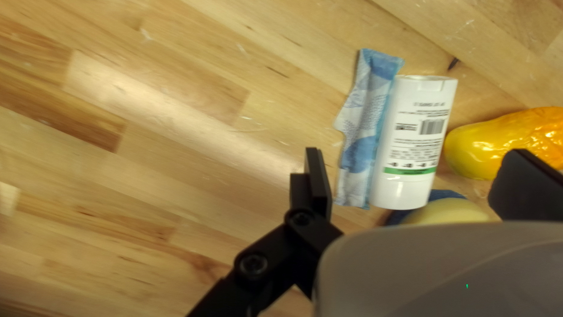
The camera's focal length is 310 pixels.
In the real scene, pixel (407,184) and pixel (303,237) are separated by 20.2cm, point to point.
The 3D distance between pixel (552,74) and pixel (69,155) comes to 43.0cm.
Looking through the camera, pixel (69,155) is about 27.3cm away.
